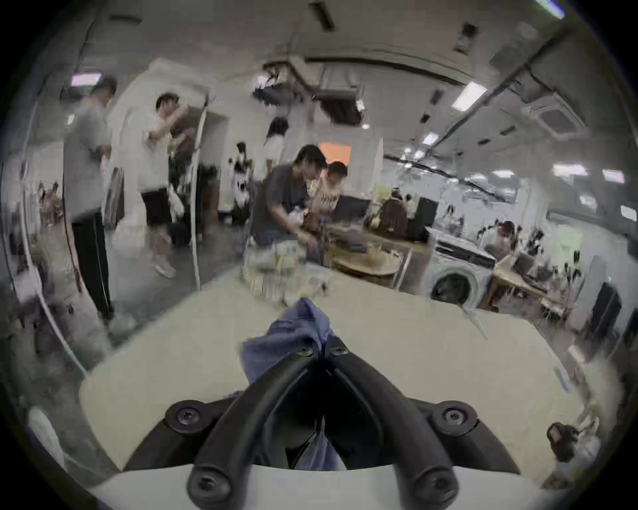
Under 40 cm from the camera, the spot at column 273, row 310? No.
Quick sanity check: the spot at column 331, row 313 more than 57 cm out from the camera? Yes.
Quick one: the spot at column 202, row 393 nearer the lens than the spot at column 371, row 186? Yes.
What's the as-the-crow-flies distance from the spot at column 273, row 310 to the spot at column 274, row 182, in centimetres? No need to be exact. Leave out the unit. 93
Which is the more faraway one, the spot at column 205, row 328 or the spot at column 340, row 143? spot at column 340, row 143
